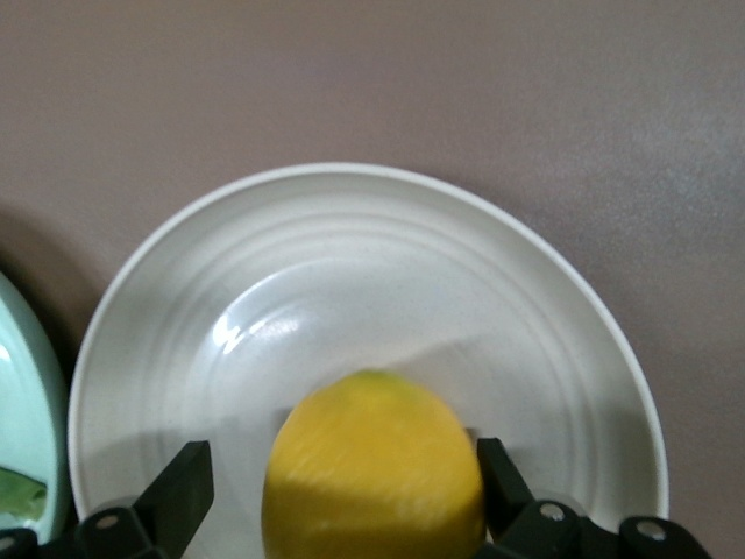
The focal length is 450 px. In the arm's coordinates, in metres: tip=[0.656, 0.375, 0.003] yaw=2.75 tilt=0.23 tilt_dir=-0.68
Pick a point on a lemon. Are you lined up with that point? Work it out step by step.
Lemon: pixel (373, 466)
Where the gripper would land: (345, 445)
Gap right in the picture ~ 0.019 m
Gap up in the picture ~ 0.011 m (measured in the arm's xy plane; from this camera angle, the point appears below the landing spot)
Picture right, in the arm's axes = (cos(yaw), sin(yaw)) = (cos(2.75), sin(2.75)) = (-0.924, 0.382)
Picture up, in the arm's axes = (-sin(yaw), cos(yaw)) = (-0.382, -0.924)
Move = gap right * picture right + gap up * picture up = 0.019 * (-0.924, 0.382) + 0.011 * (-0.382, -0.924) = (-0.022, -0.003) m
New position = tip + move = (0.656, 0.375) + (-0.022, -0.003) = (0.634, 0.372) m
Length of the move = sqrt((-0.022)**2 + (-0.003)**2) = 0.022 m
Lined up (within 0.02 m)? 0.022 >= 0.02, so no
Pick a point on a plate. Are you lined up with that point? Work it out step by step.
Plate: pixel (350, 267)
Where the gripper would land: (345, 445)
Gap right in the picture ~ 0.003 m
Gap up in the picture ~ 0.064 m
Picture right, in the arm's axes = (cos(yaw), sin(yaw)) = (cos(2.75), sin(2.75)) = (-0.924, 0.382)
Picture up, in the arm's axes = (-sin(yaw), cos(yaw)) = (-0.382, -0.924)
Move = gap right * picture right + gap up * picture up = 0.003 * (-0.924, 0.382) + 0.064 * (-0.382, -0.924) = (-0.027, -0.058) m
New position = tip + move = (0.656, 0.375) + (-0.027, -0.058) = (0.629, 0.317) m
Length of the move = sqrt((-0.027)**2 + (-0.058)**2) = 0.064 m
Lined up (within 0.02 m)? 0.064 >= 0.02, so no
